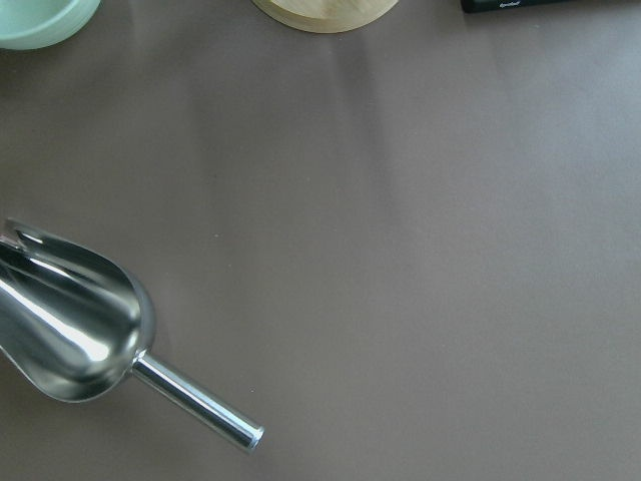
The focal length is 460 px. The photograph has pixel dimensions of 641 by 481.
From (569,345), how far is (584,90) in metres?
0.196

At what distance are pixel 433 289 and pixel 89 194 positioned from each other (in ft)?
0.869

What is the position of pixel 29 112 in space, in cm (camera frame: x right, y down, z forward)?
(-21.8, -9.4, 34.4)

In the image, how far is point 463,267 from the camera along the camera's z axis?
1.146ft

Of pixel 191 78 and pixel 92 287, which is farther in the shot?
pixel 191 78

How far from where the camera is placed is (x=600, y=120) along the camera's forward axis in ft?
1.174

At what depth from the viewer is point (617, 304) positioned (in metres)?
0.352

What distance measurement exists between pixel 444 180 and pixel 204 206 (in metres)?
0.181

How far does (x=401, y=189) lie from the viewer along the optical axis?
0.350 m

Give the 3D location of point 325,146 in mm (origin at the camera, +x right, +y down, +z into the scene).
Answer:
(2, -70, 350)

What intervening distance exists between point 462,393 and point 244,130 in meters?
0.255

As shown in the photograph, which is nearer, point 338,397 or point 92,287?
point 92,287

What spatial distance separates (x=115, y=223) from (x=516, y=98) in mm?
317

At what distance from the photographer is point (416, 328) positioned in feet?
1.135

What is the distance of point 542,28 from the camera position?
1.180 feet

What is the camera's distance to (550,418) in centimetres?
34.6

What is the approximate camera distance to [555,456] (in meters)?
0.345

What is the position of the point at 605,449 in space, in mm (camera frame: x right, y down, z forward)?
(213, 158, 346)

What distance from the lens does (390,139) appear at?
35.2 cm

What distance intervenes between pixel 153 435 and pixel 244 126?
0.776ft
